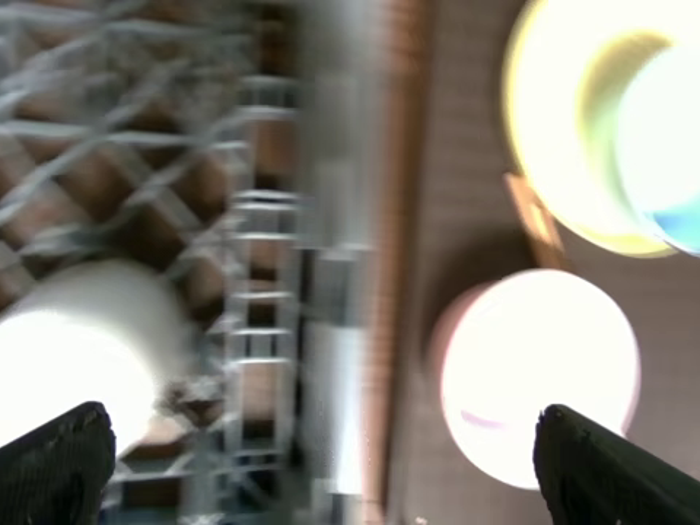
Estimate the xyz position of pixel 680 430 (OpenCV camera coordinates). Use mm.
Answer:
(242, 124, 361)

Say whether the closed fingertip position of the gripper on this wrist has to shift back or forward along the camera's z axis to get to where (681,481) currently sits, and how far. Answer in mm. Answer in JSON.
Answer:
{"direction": "back", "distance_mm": 29}

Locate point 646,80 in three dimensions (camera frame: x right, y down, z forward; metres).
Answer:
(0.197, -0.121, 0.327)

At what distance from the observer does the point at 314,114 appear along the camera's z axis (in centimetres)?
22.9

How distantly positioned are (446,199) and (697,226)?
0.159 metres

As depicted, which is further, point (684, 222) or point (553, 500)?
point (684, 222)

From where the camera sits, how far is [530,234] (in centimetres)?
31.3

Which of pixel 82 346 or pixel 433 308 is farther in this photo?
pixel 433 308

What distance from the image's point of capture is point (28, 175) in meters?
0.225

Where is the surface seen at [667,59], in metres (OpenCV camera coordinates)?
(0.202, -0.130, 0.313)

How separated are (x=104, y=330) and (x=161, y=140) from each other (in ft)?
0.405

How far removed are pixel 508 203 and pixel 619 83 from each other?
0.108 m

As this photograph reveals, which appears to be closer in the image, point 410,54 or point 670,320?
point 410,54

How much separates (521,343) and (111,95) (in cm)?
26.5

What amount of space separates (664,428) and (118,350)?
379 millimetres

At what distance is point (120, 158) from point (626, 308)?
33.8 centimetres

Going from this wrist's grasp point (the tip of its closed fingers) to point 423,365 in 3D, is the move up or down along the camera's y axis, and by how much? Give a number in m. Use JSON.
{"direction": "down", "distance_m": 0.030}

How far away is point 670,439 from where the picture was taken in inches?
14.12

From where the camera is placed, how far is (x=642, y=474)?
67 millimetres

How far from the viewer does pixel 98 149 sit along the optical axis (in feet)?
0.752

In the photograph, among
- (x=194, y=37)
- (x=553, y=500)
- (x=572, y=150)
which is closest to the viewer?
(x=553, y=500)

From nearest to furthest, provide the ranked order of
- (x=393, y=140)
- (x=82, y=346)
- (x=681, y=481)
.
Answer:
1. (x=681, y=481)
2. (x=82, y=346)
3. (x=393, y=140)

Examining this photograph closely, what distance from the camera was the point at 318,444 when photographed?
0.690 ft

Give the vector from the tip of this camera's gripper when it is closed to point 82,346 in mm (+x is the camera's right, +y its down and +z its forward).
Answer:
(-77, -8, 47)

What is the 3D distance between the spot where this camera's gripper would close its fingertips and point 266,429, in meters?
0.189

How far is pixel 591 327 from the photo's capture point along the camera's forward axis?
0.293m

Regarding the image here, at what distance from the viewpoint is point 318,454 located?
20.9 centimetres
